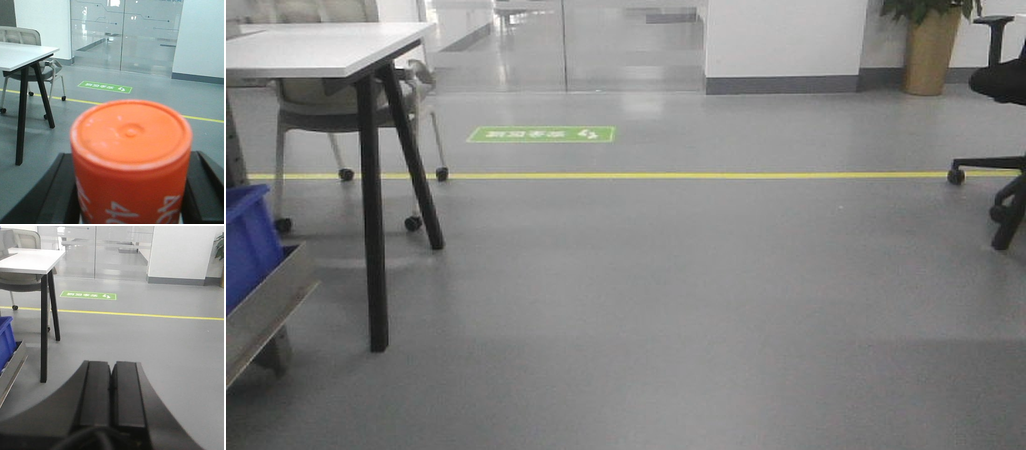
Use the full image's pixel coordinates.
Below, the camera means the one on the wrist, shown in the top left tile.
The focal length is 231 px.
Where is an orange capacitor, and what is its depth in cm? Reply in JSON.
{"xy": [131, 154], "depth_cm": 7.3}
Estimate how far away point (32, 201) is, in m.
0.074
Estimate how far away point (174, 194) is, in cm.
7.7
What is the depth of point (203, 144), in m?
2.067
